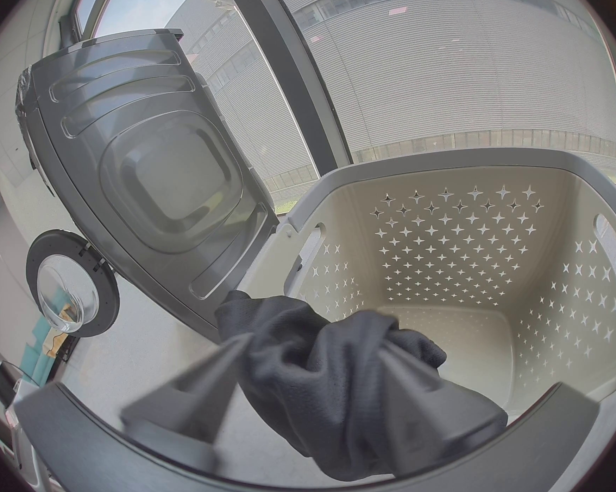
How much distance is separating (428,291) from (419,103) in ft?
1.709

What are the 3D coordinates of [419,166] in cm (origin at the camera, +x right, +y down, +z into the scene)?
(13.9, -9.8, 19.5)

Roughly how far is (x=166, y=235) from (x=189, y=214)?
0.201 feet

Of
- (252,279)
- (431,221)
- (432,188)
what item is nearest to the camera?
(252,279)

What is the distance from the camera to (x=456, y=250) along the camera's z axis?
0.792ft

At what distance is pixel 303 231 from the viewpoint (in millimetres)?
214

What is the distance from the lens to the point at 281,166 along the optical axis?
2.359 ft

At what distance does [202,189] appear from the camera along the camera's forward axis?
0.337 meters

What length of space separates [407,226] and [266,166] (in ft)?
2.157

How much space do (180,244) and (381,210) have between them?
0.349m

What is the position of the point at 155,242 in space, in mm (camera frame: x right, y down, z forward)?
(-259, -4, 254)

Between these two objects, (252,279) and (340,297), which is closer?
(252,279)

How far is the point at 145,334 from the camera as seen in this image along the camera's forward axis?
73.2cm

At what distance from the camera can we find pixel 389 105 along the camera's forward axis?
43.1 cm

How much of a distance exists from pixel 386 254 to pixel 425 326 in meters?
0.199

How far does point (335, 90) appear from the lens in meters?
0.446

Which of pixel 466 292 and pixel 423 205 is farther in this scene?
pixel 466 292

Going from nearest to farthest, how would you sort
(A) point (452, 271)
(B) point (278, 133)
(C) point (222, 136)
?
1. (A) point (452, 271)
2. (C) point (222, 136)
3. (B) point (278, 133)

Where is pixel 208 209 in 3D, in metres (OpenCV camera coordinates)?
(-0.208, -0.076, 0.349)

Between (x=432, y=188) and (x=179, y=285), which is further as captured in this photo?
(x=179, y=285)

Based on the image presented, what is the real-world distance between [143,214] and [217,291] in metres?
0.211

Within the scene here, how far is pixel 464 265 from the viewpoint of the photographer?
0.825ft

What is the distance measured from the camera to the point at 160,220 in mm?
262
